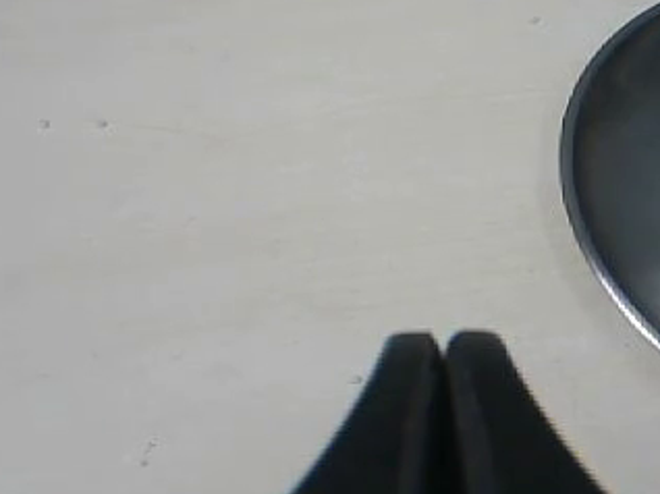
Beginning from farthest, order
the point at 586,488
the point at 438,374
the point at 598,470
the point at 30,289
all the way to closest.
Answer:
1. the point at 30,289
2. the point at 598,470
3. the point at 438,374
4. the point at 586,488

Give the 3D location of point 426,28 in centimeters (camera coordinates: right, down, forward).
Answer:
(4.0, -9.2, 42.1)

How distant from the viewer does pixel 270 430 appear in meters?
0.335

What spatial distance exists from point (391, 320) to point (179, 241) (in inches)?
3.26

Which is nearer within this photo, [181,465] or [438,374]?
[438,374]

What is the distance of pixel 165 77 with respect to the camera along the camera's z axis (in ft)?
1.365

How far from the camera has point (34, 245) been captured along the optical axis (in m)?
0.379

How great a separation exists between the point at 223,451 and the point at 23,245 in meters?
0.109

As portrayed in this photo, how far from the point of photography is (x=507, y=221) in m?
0.367

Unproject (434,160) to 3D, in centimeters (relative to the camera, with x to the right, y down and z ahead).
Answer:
(4.0, -3.2, 38.4)

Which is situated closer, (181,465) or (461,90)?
(181,465)

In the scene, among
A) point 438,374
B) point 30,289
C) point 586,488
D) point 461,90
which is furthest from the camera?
point 461,90

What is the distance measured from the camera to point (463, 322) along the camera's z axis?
0.348m

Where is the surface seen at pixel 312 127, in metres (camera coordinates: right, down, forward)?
(-0.007, -0.046, 0.397)

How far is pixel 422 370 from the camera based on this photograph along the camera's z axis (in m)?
0.105

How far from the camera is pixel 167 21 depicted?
43.3cm

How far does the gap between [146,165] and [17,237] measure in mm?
51

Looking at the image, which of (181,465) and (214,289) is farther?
(214,289)

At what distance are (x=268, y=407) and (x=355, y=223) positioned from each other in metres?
0.074

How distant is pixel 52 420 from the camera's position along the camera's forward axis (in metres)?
0.344

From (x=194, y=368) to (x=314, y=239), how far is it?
6.1 cm

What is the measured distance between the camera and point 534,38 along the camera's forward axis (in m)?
0.413

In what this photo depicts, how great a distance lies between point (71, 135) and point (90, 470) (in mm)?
134
